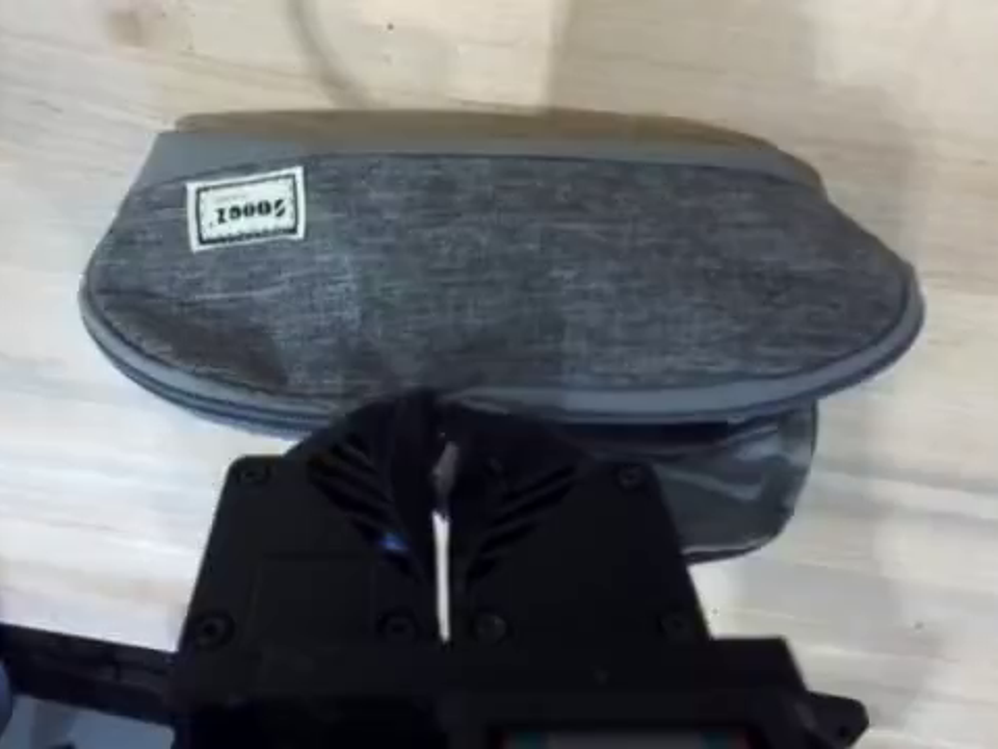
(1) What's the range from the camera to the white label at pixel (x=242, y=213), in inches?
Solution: 8.7 in.
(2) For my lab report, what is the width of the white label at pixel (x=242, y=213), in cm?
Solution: 2.0 cm.
